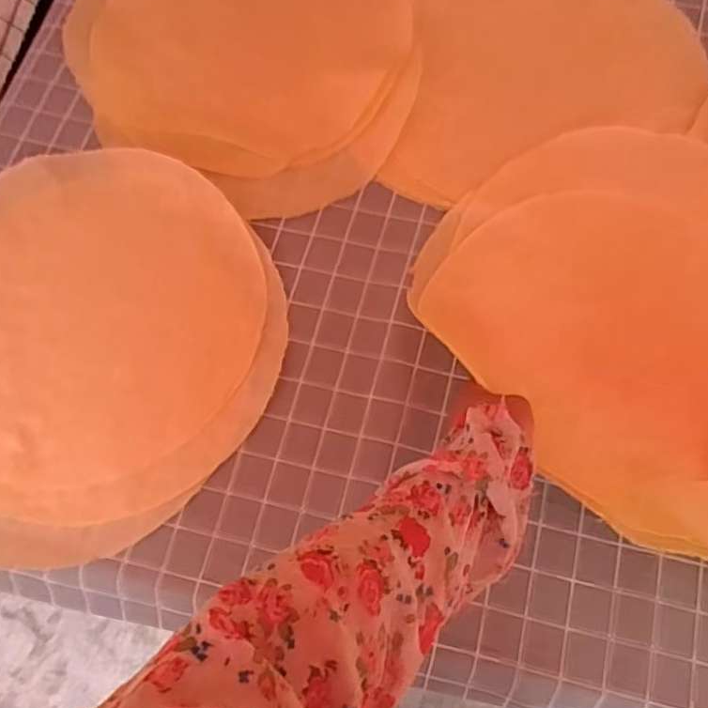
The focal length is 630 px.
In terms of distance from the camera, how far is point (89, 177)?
2.293ft

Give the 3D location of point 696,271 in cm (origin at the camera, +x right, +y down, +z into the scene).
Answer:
(32.4, -7.6, 59.5)

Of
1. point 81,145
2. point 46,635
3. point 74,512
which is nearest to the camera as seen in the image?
point 74,512

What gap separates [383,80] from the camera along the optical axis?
715 mm

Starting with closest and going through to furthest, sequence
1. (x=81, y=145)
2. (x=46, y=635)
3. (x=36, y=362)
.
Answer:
(x=36, y=362) → (x=81, y=145) → (x=46, y=635)

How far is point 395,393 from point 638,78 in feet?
1.419

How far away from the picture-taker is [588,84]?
0.694m

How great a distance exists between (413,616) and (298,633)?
7.1cm

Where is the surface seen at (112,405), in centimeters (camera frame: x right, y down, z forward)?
(-22.5, 5.0, 60.1)

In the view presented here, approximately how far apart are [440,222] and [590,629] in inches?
16.13

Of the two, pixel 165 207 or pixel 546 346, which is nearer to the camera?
pixel 546 346

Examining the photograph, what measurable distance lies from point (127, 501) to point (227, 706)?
0.348 meters

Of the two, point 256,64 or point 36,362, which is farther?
point 256,64

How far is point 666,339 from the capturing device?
0.581 meters

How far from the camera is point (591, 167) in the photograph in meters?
0.647

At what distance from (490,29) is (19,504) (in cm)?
68.8

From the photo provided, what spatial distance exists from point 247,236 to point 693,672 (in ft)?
1.855

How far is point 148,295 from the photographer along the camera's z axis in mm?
640

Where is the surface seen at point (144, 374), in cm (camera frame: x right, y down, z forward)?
(-19.8, 2.1, 61.1)

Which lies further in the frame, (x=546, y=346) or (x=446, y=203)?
(x=446, y=203)

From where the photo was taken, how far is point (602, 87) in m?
0.689

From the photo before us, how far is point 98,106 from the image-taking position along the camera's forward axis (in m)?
0.739

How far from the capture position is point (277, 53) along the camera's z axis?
0.742 metres
